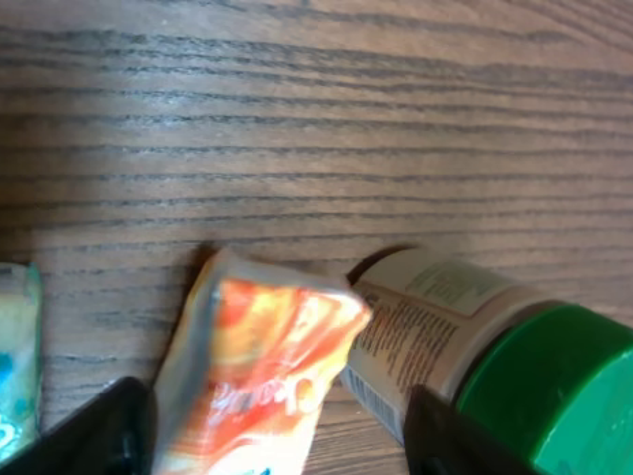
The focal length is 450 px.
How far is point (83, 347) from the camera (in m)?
0.134
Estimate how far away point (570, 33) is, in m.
0.181
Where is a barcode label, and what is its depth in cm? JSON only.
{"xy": [366, 395], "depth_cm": 14.8}
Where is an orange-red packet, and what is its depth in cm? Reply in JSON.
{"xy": [272, 321], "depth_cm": 12.5}
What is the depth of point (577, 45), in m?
0.185
